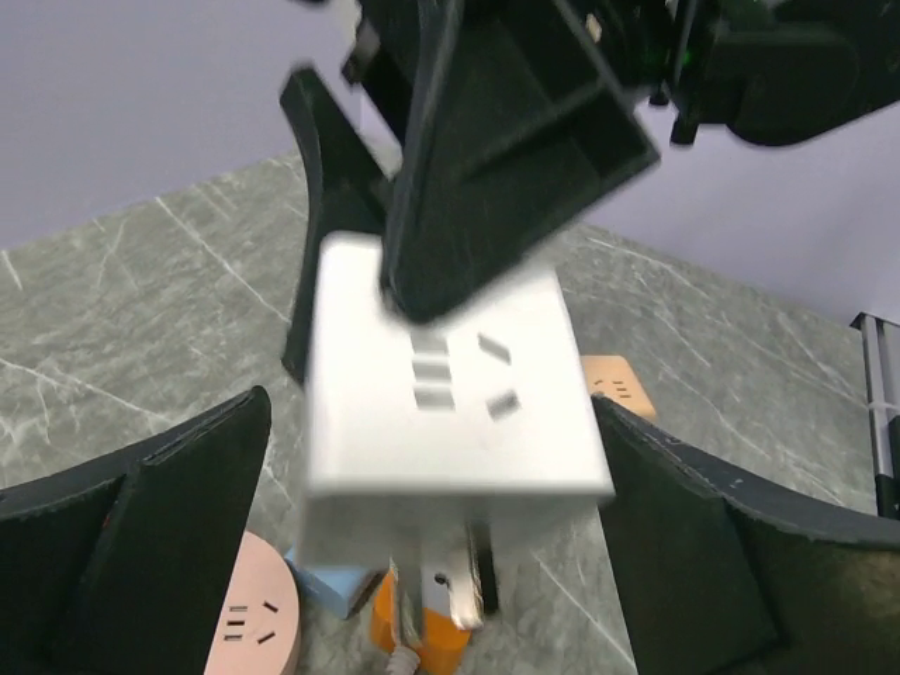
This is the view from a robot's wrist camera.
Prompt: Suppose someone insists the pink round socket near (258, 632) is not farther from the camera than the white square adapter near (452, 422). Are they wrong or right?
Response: wrong

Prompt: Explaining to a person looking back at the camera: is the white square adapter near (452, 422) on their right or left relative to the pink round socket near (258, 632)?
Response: left

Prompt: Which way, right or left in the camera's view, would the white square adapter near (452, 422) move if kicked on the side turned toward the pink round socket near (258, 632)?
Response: right

